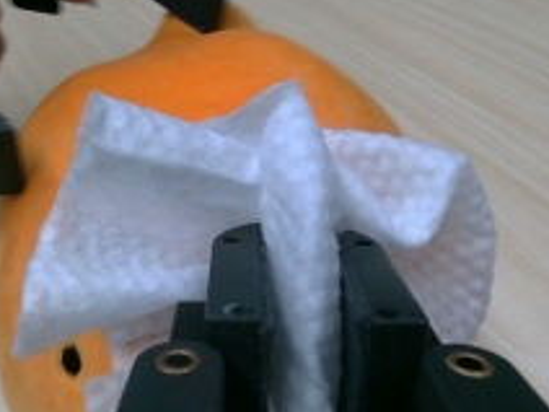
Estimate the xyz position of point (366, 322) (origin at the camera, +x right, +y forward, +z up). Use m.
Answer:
(0.012, 0.072, -0.015)

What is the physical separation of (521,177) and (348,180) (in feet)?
0.511

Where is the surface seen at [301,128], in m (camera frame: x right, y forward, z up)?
(0.004, 0.097, 0.013)

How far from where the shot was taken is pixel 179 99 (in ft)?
0.455

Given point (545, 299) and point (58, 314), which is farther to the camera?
point (545, 299)

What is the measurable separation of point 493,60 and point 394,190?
0.213 meters

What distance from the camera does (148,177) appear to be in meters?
0.103

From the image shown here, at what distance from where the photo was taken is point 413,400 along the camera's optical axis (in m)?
0.073

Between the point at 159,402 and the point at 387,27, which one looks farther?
the point at 387,27

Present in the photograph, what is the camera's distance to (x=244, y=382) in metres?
0.072

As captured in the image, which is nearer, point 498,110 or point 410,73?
point 498,110

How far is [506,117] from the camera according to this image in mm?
264

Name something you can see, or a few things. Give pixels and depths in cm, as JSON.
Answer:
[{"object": "tissue", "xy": [167, 203], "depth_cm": 10.8}, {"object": "toy", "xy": [205, 76], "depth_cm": 14.1}]

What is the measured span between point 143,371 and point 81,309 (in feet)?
0.125

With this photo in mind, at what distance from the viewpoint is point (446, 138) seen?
0.846 ft

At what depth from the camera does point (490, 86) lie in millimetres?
281

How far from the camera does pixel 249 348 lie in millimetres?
71

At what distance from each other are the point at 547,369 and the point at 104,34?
307 millimetres
